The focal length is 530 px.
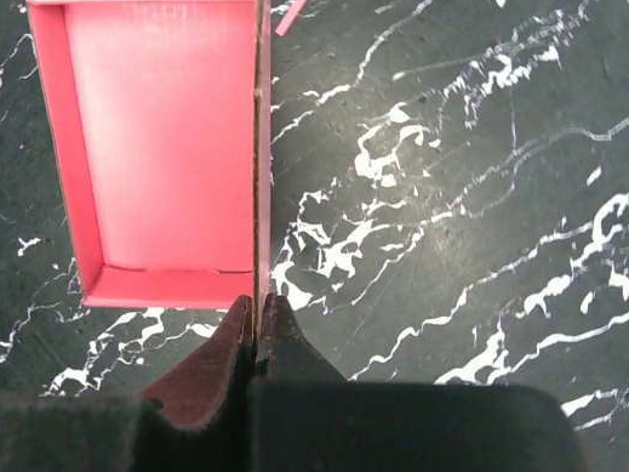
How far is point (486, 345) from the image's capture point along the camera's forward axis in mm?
299

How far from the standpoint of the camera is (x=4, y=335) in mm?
296

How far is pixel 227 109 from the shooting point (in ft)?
0.668

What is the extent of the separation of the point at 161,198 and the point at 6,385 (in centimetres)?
17.9

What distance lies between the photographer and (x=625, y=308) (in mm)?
296

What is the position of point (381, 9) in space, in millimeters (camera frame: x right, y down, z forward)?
(33, -114, 266)

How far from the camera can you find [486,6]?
0.875 feet

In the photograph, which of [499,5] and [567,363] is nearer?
[499,5]

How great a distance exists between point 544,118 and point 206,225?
0.182m

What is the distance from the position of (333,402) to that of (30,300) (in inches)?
12.12

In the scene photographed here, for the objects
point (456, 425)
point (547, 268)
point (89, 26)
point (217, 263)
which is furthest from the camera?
point (547, 268)

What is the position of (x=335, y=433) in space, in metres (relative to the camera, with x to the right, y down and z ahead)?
(0.001, 0.012, 0.032)

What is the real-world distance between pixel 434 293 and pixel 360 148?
0.089 metres

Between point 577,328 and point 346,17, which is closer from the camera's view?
point 346,17

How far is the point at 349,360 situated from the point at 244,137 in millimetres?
150

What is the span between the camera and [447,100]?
27.5 cm

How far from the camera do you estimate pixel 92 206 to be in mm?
217

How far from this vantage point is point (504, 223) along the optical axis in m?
0.287

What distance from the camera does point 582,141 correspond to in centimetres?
27.9

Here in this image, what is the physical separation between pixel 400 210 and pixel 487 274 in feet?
0.198

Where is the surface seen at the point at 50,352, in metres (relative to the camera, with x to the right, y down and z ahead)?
(-0.155, 0.068, 0.298)

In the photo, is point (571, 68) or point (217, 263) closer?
point (217, 263)

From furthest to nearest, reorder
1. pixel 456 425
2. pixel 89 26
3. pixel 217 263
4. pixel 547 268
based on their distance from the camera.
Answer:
1. pixel 547 268
2. pixel 217 263
3. pixel 89 26
4. pixel 456 425
